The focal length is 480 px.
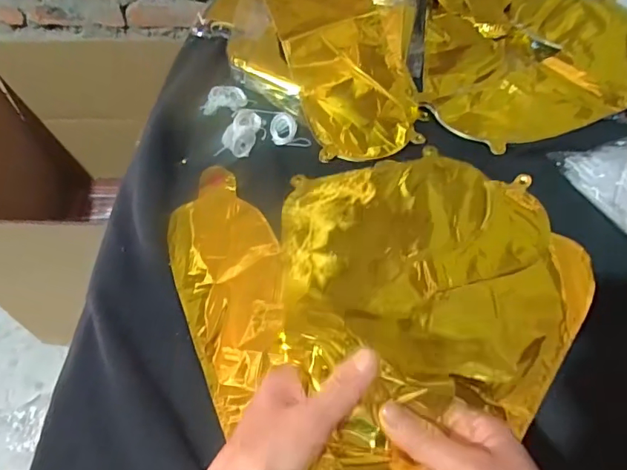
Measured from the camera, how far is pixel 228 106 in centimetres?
56.9

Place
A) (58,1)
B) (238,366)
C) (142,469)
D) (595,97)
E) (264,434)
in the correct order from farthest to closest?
(58,1)
(595,97)
(238,366)
(142,469)
(264,434)

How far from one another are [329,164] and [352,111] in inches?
3.15

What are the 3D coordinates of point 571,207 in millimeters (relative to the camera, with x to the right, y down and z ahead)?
(258, -28, 498)

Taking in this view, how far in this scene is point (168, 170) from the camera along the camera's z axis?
1.696 feet

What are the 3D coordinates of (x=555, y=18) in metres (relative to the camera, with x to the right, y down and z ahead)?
(0.305, -0.276, 0.627)

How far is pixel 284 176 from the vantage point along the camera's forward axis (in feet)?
1.75

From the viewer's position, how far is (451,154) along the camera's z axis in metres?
0.54

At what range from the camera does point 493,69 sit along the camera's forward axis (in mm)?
597

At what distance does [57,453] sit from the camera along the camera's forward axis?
1.201 ft

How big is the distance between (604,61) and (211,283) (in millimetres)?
530

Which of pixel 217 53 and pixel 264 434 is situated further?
pixel 217 53

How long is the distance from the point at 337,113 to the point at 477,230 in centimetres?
21.1

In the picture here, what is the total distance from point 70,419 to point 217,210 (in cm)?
23.4

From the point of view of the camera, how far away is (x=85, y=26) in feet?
3.23

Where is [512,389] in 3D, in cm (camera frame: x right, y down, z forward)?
(15.3, 12.0, 38.1)

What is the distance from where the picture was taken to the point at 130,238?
468 mm

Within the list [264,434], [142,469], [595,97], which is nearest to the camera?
[264,434]

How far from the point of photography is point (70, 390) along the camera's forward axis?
0.39m

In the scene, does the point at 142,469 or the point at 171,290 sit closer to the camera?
the point at 142,469

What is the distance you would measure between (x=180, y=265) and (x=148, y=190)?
0.343 feet

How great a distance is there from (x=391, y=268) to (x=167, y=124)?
0.30 meters

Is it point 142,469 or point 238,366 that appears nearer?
point 142,469
